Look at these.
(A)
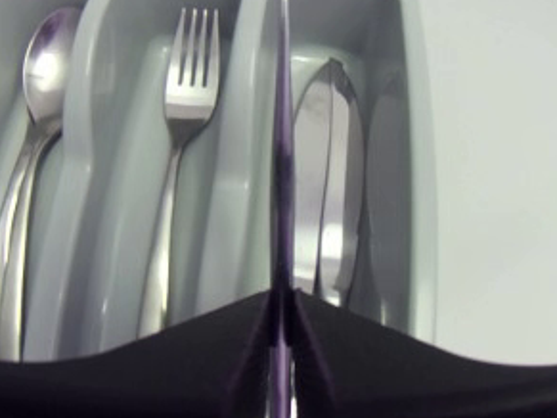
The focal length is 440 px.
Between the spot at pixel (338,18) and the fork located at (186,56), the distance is 7.3 centimetres.
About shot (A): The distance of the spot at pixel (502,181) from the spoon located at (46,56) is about 23.4 centimetres.
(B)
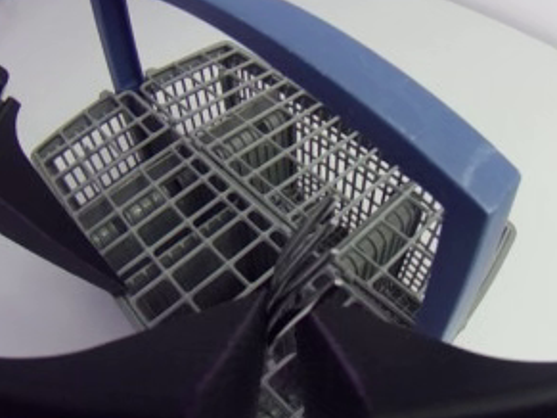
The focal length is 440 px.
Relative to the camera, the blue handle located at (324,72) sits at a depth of 9.1 centimetres.
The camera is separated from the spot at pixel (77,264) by 14.5 centimetres.
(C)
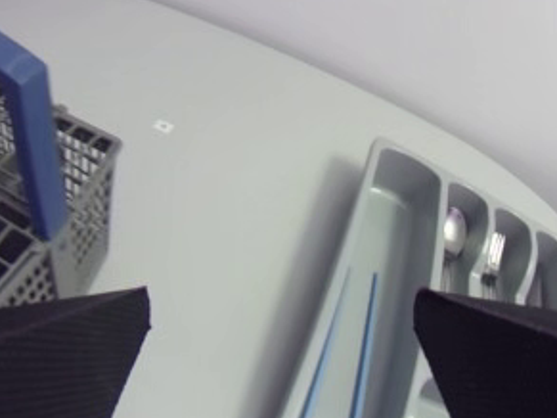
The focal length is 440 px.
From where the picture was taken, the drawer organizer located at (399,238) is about 44.4 centimetres away.
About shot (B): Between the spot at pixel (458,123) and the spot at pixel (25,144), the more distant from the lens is the spot at pixel (25,144).
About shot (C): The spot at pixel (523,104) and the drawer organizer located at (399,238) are 34.9 centimetres apart.
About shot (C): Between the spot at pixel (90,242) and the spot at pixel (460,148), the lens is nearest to the spot at pixel (90,242).
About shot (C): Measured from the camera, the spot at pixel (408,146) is 57.0 centimetres away.
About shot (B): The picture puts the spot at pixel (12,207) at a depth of 12.2 centimetres.
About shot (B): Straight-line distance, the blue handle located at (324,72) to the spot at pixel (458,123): 3.1 centimetres.
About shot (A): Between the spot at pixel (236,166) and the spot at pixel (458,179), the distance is 11.0 centimetres.
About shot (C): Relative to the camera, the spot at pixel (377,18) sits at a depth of 57.1 centimetres.
